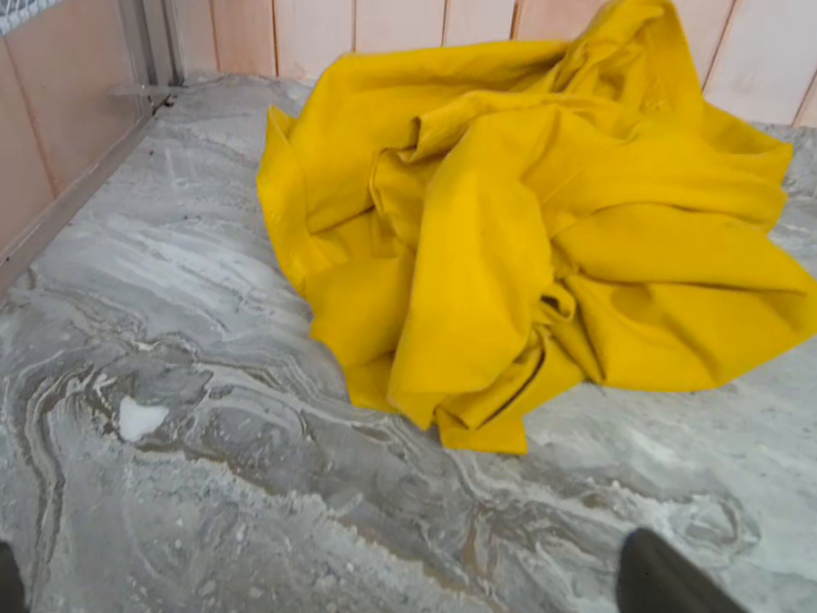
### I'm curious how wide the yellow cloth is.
about 15.9 cm

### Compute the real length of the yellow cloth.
about 22.4 cm

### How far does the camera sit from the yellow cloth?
about 21.5 cm

